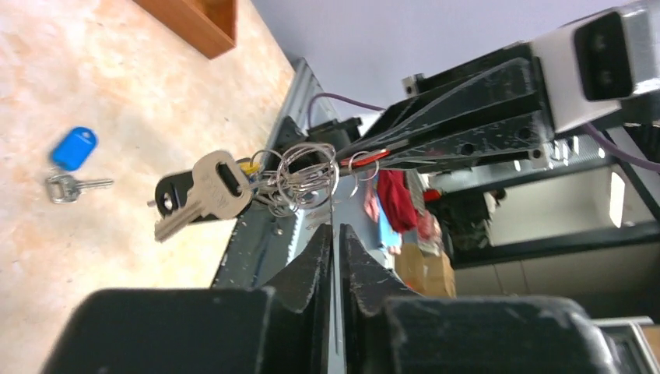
**Question:** distance camera the blue tag at pixel x=76, y=146
Measure in cm.
**Answer:** Looks like 29.2cm.

**Question:** real length of the blue tag at pixel x=76, y=146? Measure in cm.
**Answer:** 4.5cm.

**Question:** Quick one: depth of the silver key at pixel x=64, y=187? Measure in cm.
**Answer:** The depth is 27.9cm.

